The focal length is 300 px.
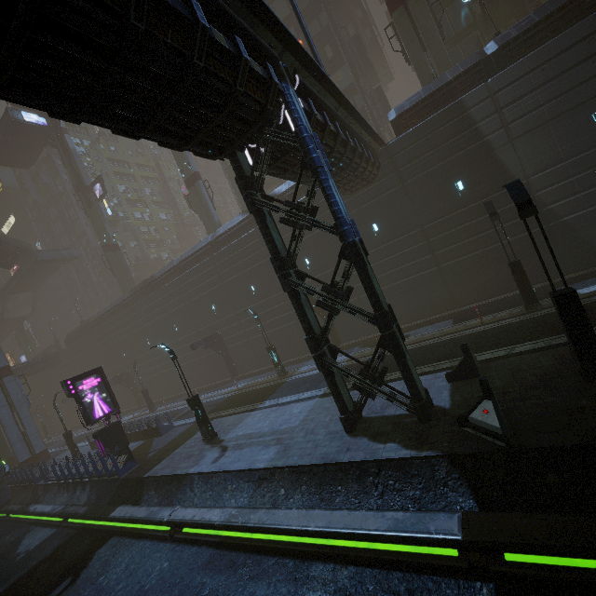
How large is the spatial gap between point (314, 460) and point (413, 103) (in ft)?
69.7

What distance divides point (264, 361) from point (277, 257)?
20.3 meters

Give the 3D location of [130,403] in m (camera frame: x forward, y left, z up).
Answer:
(41.47, 23.26, -14.71)

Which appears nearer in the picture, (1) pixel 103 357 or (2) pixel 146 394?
(2) pixel 146 394

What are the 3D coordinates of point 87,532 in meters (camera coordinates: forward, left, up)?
(13.98, 9.89, -10.98)

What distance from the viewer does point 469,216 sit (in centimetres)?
1850

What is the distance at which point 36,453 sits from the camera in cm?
2867

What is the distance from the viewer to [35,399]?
186 ft

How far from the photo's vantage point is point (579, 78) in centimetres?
1511

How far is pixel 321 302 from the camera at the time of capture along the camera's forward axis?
9.82 metres

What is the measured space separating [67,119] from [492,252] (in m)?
20.7

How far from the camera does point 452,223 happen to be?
62.3ft

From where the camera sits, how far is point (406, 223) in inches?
805

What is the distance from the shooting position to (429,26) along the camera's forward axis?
20.9 m

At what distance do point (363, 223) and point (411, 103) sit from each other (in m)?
7.98

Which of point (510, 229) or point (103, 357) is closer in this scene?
point (510, 229)

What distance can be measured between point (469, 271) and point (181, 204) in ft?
218

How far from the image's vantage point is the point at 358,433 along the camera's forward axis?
10.1 m

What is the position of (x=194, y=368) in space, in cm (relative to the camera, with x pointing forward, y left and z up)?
(3375, 1176, -796)

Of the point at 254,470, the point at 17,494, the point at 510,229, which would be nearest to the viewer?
the point at 254,470

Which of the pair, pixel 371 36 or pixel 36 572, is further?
pixel 371 36

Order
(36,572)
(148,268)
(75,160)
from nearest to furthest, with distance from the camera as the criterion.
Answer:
(36,572), (75,160), (148,268)

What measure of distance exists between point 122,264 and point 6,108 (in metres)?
23.5
